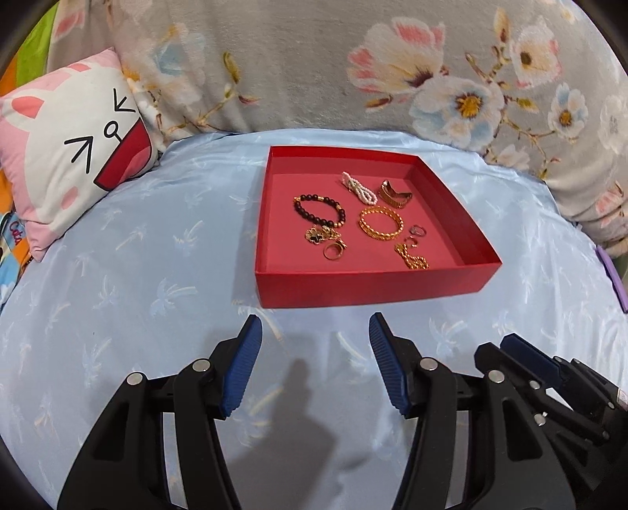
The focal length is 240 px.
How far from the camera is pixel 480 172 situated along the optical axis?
1.393 ft

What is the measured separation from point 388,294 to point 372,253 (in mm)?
67

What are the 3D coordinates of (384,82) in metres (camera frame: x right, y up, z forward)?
(0.132, 0.324, 0.357)

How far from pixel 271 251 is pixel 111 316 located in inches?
7.34

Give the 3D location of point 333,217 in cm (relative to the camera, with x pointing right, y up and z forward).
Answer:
(2.4, 4.6, 29.6)

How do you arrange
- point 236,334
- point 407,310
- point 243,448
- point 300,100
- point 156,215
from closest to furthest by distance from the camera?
point 243,448 < point 236,334 < point 407,310 < point 156,215 < point 300,100

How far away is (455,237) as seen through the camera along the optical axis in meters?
0.28

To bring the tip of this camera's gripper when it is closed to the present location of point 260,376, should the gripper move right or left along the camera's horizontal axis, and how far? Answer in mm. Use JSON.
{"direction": "left", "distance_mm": 40}

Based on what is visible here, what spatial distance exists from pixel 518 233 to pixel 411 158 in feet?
0.75

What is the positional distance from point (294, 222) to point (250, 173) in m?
0.14

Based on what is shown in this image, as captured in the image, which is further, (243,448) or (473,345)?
(473,345)

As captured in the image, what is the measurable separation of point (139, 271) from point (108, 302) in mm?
52

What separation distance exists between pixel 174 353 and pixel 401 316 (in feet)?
0.66

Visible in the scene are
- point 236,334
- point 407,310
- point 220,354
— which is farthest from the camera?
point 407,310

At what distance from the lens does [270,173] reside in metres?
0.32

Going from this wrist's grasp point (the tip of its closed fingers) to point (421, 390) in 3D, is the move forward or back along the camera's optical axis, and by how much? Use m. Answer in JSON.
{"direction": "back", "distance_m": 0.065}

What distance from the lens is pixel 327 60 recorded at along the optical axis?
1.079 ft

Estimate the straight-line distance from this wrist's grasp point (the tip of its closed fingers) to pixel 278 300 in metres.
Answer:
0.07

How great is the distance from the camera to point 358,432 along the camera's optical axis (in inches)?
5.28

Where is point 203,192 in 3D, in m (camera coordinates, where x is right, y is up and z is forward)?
(-0.162, 0.092, 0.321)

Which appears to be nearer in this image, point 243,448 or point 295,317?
point 243,448

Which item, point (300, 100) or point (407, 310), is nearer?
point (407, 310)

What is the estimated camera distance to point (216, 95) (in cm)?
37.9

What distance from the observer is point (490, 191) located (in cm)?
37.0

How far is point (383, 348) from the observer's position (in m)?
0.09

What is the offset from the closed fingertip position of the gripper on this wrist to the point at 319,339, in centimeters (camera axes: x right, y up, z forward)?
(0.4, -3.4, 5.6)

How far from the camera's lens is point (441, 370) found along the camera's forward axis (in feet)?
0.23
